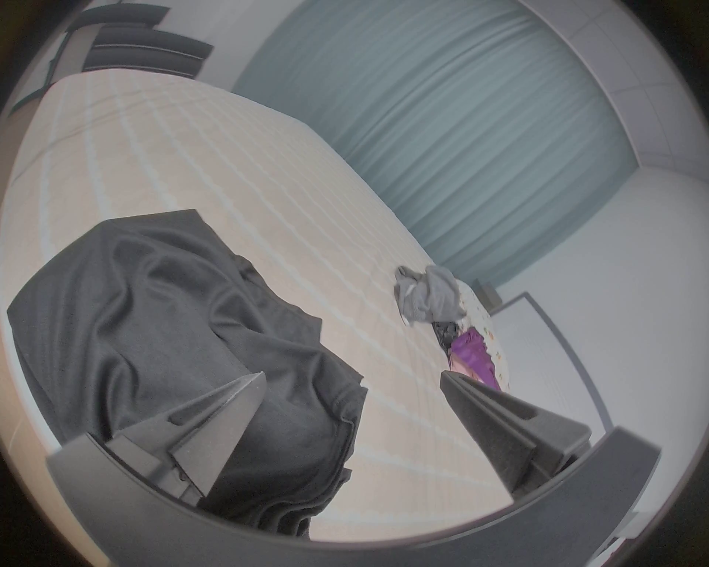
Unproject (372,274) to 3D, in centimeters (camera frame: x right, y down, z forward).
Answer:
(4.2, -2.0, 42.9)

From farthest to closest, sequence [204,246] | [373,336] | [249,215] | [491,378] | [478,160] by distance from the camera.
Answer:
1. [478,160]
2. [491,378]
3. [373,336]
4. [249,215]
5. [204,246]

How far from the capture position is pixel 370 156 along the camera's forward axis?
134.6cm

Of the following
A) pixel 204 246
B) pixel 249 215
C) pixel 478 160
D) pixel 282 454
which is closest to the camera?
pixel 282 454

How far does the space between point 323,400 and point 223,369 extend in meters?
0.101

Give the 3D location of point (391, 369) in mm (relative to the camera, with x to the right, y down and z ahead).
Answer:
(63, 140, 295)

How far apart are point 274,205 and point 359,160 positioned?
4.547 ft

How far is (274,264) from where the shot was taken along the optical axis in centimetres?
24.2

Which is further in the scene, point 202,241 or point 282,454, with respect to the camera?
point 202,241

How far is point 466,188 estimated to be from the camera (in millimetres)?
1246

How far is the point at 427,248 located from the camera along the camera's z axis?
1551mm

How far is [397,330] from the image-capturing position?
1.227ft

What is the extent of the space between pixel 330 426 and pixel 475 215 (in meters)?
1.664

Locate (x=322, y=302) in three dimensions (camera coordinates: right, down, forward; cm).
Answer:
(-4.3, 2.6, 26.9)

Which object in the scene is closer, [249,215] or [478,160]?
[249,215]

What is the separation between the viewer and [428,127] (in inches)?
44.27

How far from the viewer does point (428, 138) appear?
1.164 m

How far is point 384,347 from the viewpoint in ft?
1.025

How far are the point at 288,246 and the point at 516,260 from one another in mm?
1862

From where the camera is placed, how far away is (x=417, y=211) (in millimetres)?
1437

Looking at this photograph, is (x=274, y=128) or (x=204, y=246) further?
(x=274, y=128)

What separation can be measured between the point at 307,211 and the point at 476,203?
145.7 cm

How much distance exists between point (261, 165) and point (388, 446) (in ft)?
1.811
